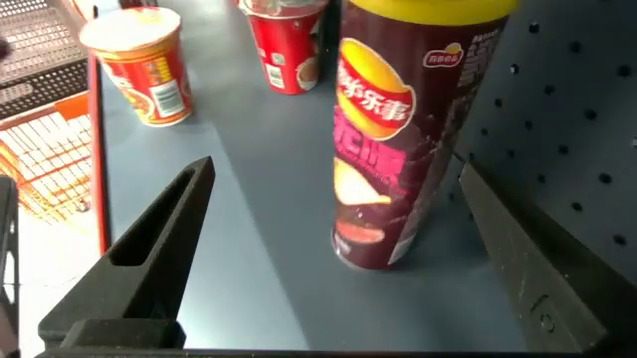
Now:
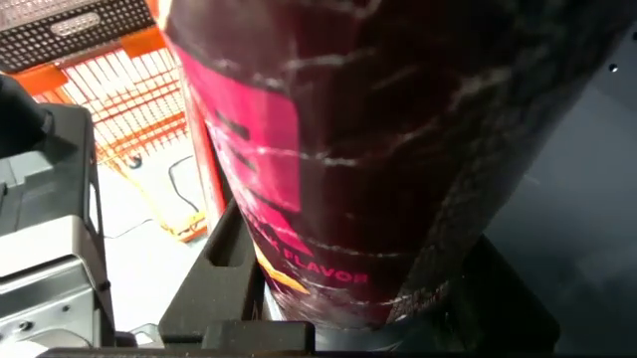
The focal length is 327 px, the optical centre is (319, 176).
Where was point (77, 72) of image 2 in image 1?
[10, 132]
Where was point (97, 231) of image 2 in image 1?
[11, 299]
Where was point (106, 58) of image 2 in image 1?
[40, 120]
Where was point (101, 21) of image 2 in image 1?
[34, 90]
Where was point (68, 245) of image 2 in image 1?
out of view
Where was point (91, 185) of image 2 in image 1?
[8, 253]
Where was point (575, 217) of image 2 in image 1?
[376, 285]
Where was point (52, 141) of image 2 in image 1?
out of view
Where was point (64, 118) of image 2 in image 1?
out of view
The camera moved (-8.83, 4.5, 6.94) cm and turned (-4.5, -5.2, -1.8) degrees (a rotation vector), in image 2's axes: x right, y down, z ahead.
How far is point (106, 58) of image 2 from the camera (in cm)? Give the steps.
Match in image 1: (40, 120)
Lens distortion: small
Without the rotation = (40, 120) rotated by (4.5, 5.2, 1.8) degrees = (86, 90)
Disparity in y = 90 - 58 = 32 px
Pixels from centre = 90 - 176 = -86 px
Depth = (focal length * move down - pixels from centre * move ahead) / disparity = (327 * 4.5 - (-86) * 6.94) / 32 = (1471.5 - (-596.84)) / 32 = 2068.34 / 32 = 64.6 cm
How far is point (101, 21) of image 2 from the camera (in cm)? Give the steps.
Match in image 1: (34, 90)
Lens distortion: small
Without the rotation = (34, 90) rotated by (4.5, 5.2, 1.8) degrees = (80, 61)
Disparity in y = 61 - 21 = 40 px
Pixels from centre = 61 - 176 = -115 px
Depth = (focal length * move down - pixels from centre * move ahead) / disparity = (327 * 4.5 - (-115) * 6.94) / 40 = (1471.5 - (-798.1)) / 40 = 2269.6 / 40 = 56.7 cm
